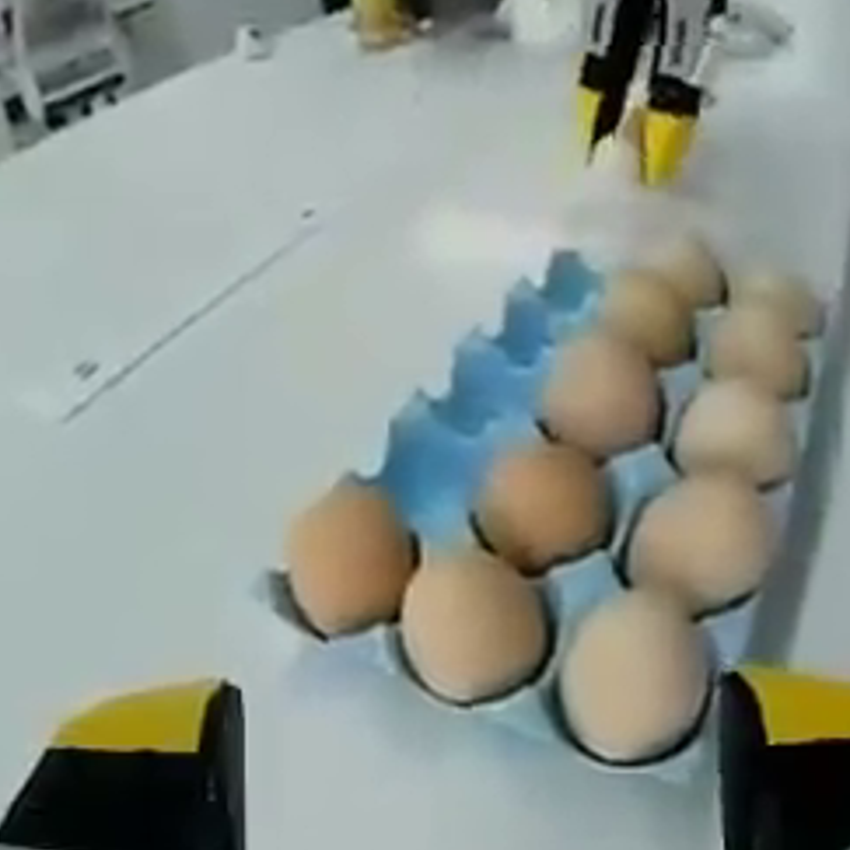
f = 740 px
Prompt: If a card slides sideways across the lens and the pale egg located at 634,673 is still visible after the smooth tan egg located at 470,624 is hidden, which side did the card come from, right or left?
Options: left | right
Response: left

Prompt: Seen from the camera, which direction should I sweep my arm to get from the pale egg located at 634,673 over to the smooth tan egg located at 470,624: left or right?
Options: left | right
Response: left

